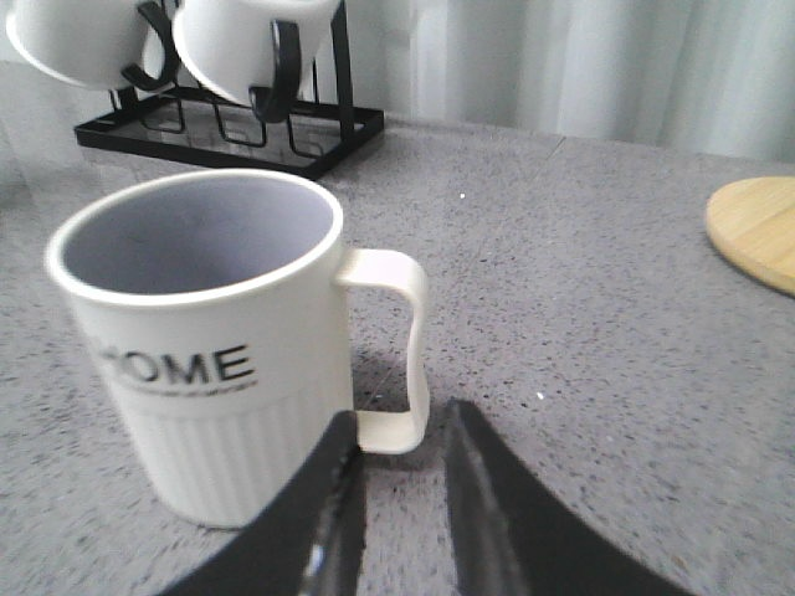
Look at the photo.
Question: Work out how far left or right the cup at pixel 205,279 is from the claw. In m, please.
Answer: It's 0.072 m to the left.

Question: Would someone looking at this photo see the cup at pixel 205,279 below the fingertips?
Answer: No.

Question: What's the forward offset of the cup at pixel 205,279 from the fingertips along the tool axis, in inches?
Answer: About 4.3 in.

